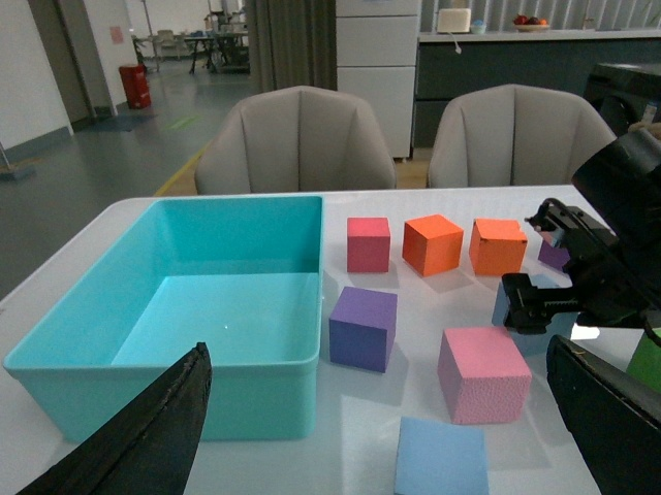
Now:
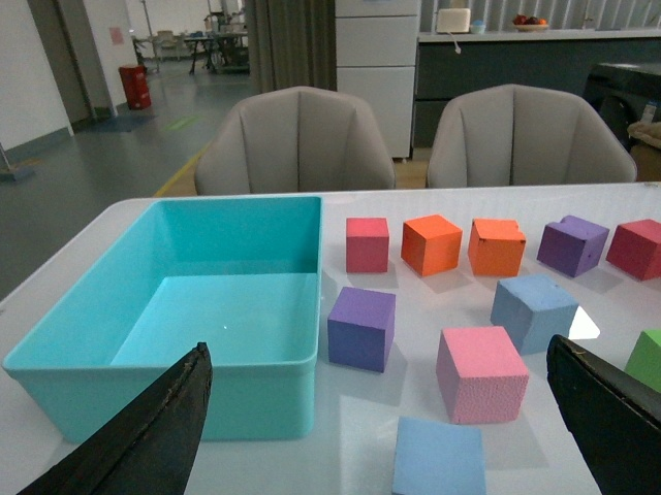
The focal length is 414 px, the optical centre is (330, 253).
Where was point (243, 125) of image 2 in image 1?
[243, 124]
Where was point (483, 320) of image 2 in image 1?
[485, 320]
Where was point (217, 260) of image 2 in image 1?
[218, 259]
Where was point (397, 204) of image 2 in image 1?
[398, 204]
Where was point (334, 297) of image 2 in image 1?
[335, 297]
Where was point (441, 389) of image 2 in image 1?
[443, 389]
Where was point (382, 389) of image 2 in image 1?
[384, 389]
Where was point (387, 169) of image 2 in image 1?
[388, 169]
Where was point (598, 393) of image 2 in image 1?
on the gripper
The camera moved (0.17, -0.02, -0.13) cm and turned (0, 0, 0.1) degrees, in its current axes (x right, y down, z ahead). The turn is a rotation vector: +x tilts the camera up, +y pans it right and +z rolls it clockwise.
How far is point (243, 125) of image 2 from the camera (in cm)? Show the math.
Same point in image 1: (243, 124)
Lens distortion: small
Corrected for the turn = (243, 124) rotated by (0, 0, -0.1) degrees = (243, 124)
Parallax in y = 124 - 125 = -1 px, too small to triangulate
Depth ≈ 103.4 cm
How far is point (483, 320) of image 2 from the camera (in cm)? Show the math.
Same point in image 1: (485, 320)
Lens distortion: small
Corrected for the turn = (485, 320) rotated by (0, 0, -0.1) degrees = (485, 320)
Parallax in x = 485 - 483 = 2 px, too small to triangulate
Depth ≈ 49.9 cm
